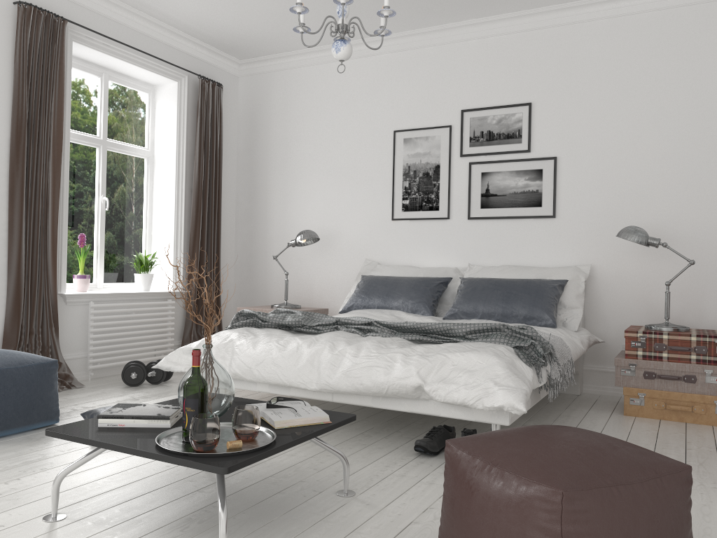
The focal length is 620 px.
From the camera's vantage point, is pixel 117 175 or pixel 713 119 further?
pixel 117 175

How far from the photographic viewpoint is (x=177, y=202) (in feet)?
18.9

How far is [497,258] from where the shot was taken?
516 centimetres

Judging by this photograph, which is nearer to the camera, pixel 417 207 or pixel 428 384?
pixel 428 384

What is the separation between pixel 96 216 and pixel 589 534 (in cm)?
488

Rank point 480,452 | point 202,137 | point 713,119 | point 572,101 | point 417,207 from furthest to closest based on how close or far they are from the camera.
point 202,137 → point 417,207 → point 572,101 → point 713,119 → point 480,452

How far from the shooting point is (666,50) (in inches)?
181

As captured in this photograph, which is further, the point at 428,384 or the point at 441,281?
the point at 441,281

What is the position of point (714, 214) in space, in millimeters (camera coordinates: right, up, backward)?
(2540, 387, -4430)

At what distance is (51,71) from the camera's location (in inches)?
176

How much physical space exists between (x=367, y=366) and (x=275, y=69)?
4.10 m

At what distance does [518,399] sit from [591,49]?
11.0 feet

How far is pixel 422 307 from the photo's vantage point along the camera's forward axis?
15.5ft

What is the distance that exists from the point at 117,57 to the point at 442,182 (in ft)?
9.56

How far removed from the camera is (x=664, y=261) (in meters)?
4.58

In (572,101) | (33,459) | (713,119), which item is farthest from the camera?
(572,101)

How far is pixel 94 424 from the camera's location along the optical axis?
88.5 inches

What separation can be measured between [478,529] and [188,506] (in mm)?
1158

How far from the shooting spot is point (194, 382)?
2047 millimetres

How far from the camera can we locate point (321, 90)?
599 cm

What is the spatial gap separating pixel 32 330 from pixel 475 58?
13.4ft

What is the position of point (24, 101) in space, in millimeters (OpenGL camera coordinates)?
(-2319, 1158, -4307)

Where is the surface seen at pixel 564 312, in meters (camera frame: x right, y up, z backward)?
(1.50, -0.32, -4.52)
